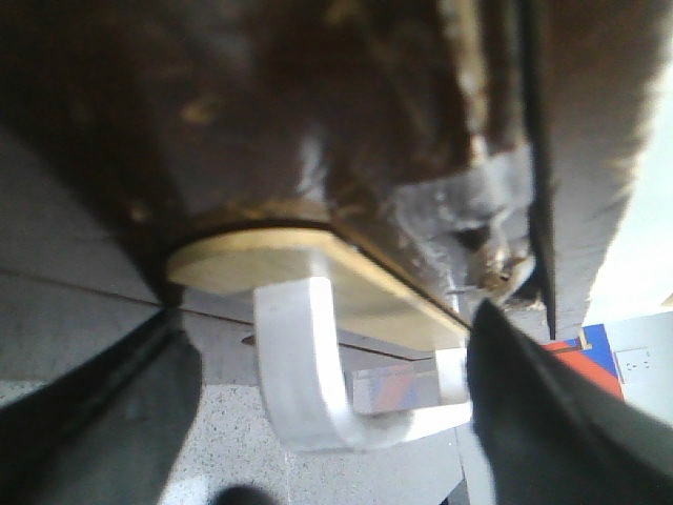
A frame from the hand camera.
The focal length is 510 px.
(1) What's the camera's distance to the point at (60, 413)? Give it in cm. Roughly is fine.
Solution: Roughly 7 cm.
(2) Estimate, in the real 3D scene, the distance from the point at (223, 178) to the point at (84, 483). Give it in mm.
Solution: Just about 47 mm.
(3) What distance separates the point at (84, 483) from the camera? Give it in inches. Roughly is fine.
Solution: Close to 3 in.
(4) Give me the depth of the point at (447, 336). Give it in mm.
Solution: Approximately 187 mm.
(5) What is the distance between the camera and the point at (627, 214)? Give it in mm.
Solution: 106 mm from the camera.
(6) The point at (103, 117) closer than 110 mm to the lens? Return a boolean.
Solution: true
